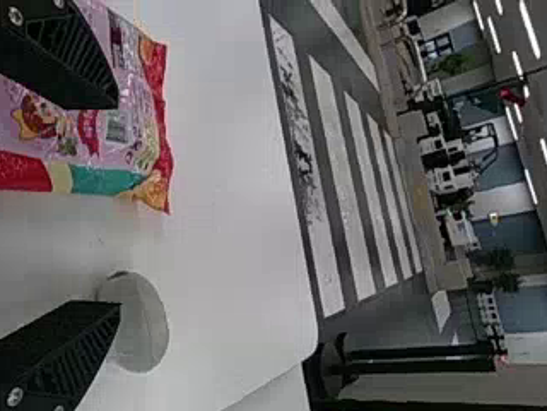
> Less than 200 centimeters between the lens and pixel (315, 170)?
No
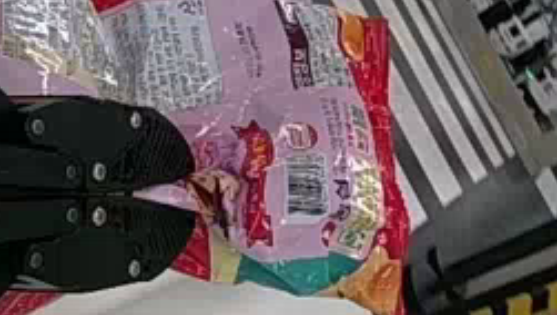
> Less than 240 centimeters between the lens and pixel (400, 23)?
No
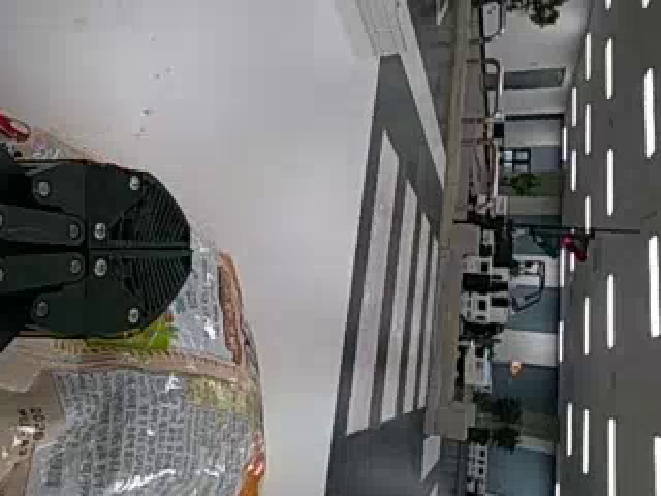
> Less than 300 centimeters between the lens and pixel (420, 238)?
No
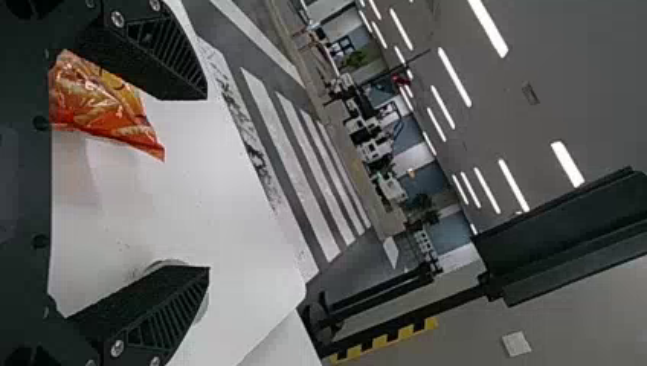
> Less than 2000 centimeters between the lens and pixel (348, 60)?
Yes
